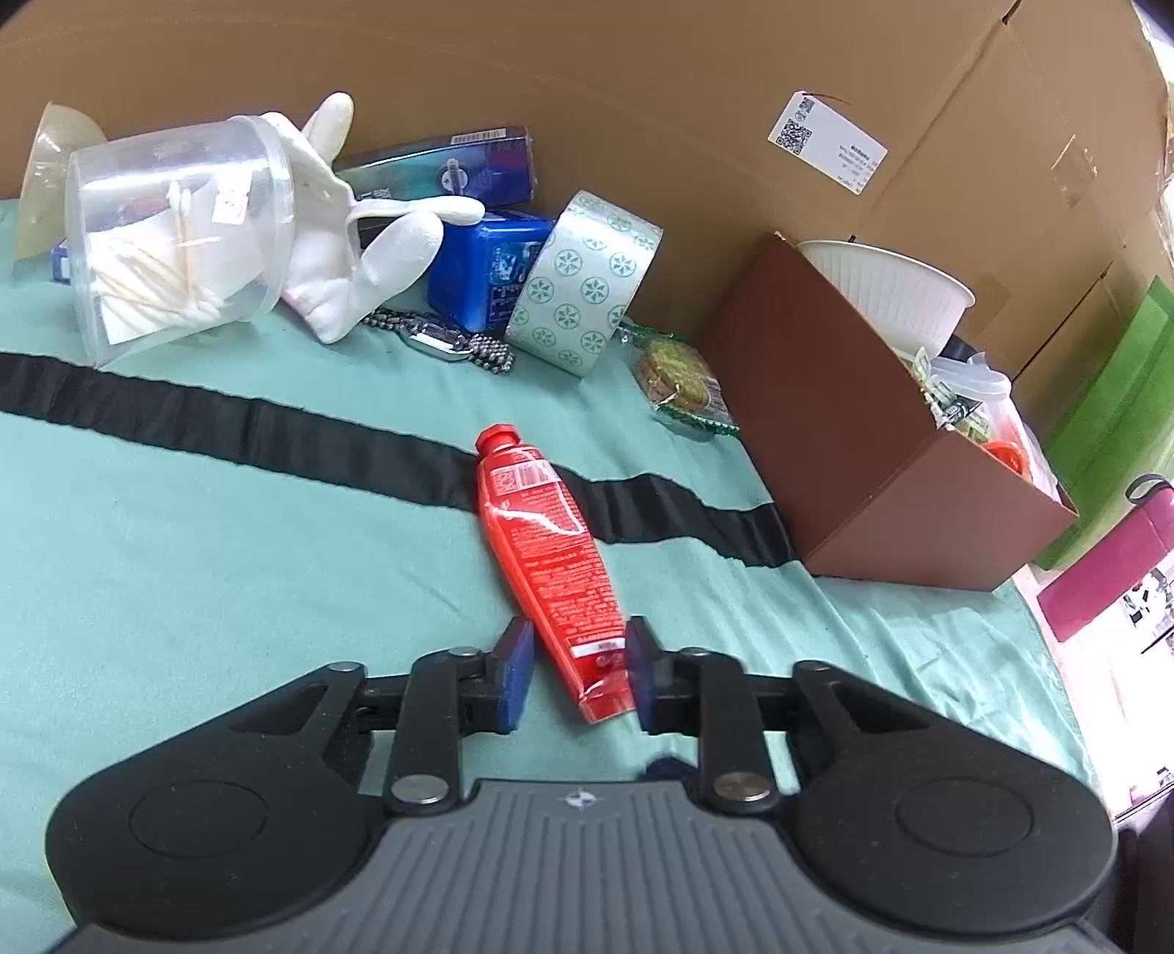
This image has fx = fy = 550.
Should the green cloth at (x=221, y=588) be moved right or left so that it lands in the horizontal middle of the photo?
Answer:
Right.
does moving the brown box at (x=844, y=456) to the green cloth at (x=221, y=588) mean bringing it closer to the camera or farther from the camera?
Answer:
Closer.
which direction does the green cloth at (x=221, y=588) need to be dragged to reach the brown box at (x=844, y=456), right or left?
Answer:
Right.
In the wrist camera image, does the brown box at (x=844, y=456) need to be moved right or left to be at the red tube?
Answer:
Left.
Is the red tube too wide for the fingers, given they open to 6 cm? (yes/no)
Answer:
No.
